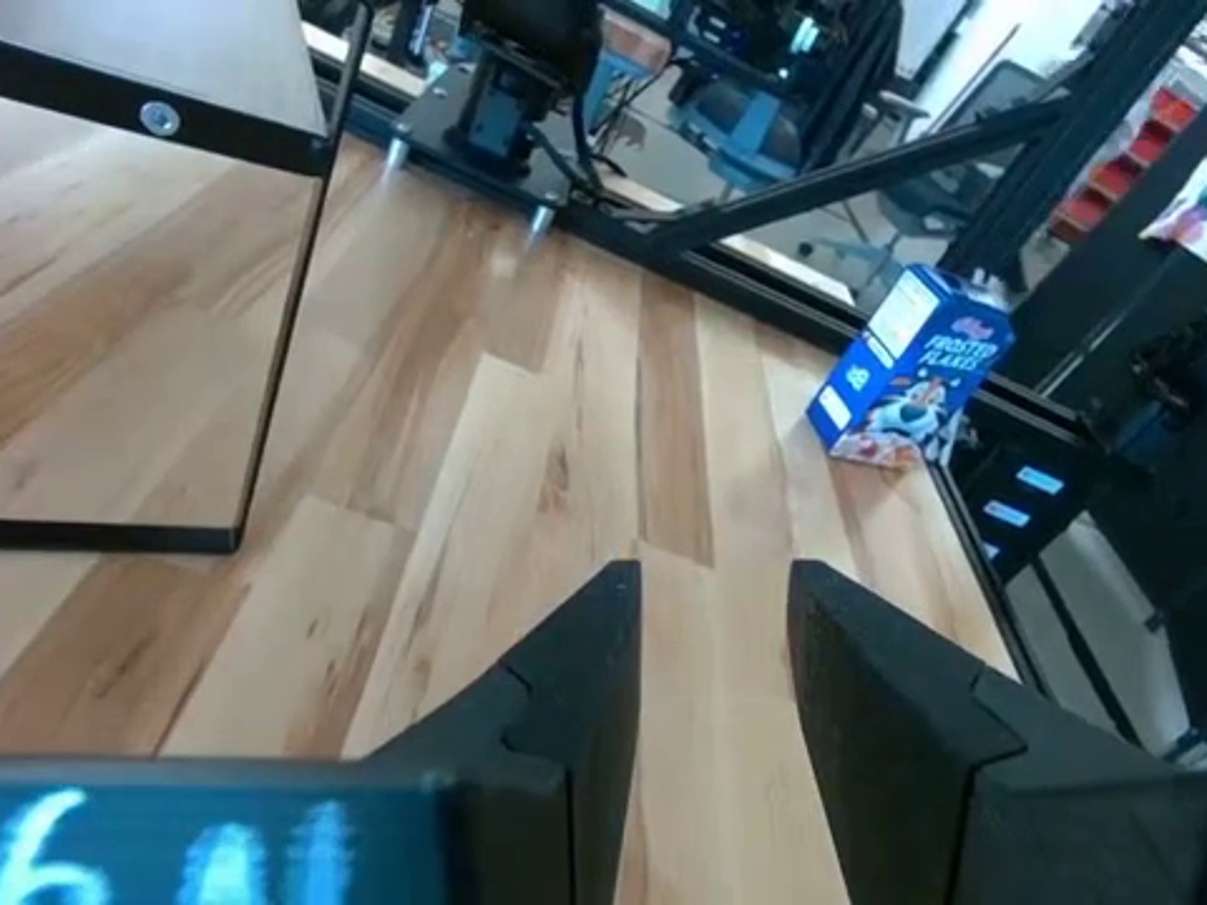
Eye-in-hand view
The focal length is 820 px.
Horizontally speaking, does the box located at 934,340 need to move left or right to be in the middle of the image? Left
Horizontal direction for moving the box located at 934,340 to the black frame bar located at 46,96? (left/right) Left
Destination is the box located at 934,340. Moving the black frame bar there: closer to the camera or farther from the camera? Farther
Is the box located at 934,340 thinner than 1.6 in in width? No
